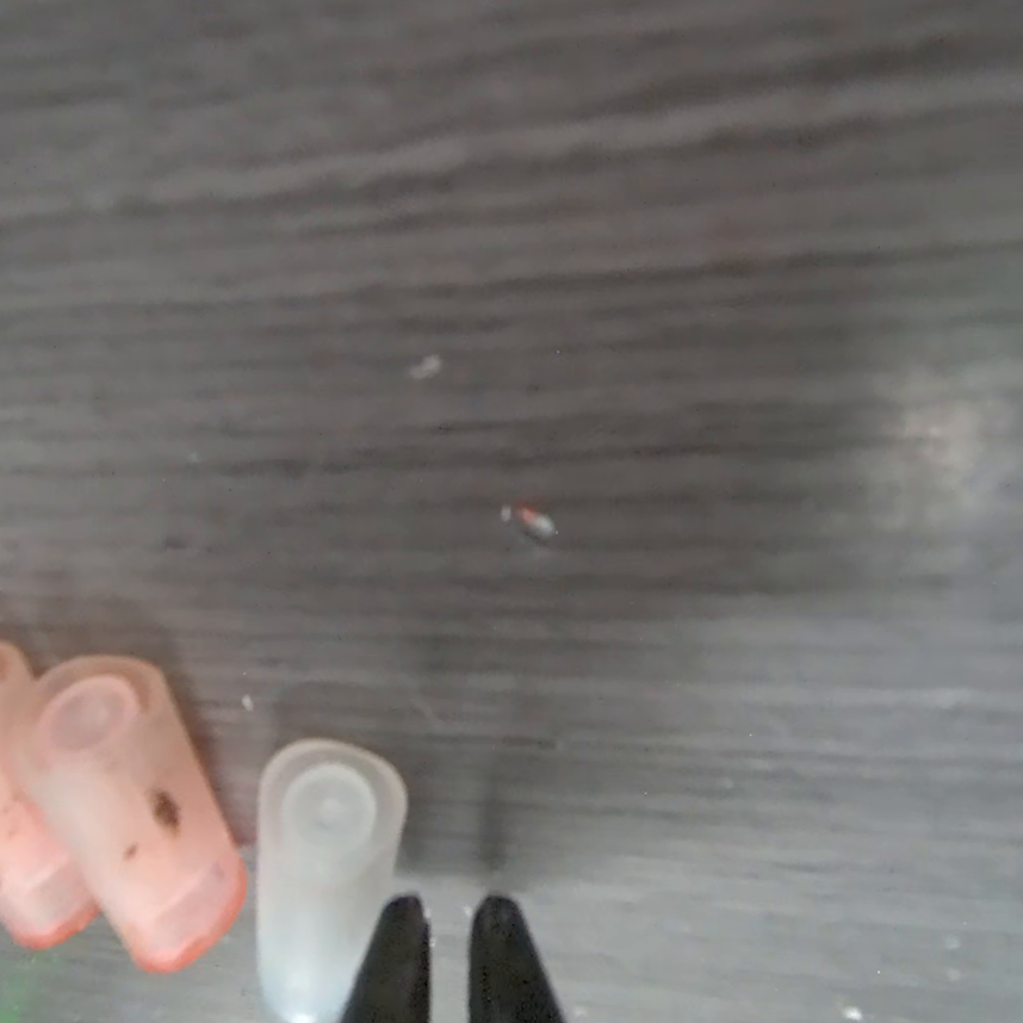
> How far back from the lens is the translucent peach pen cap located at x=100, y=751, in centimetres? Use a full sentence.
Seen from the camera, the translucent peach pen cap located at x=100, y=751 lies at a depth of 7.8 cm.
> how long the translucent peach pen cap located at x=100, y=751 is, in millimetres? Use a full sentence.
A ruler laid along the translucent peach pen cap located at x=100, y=751 would read about 37 mm.
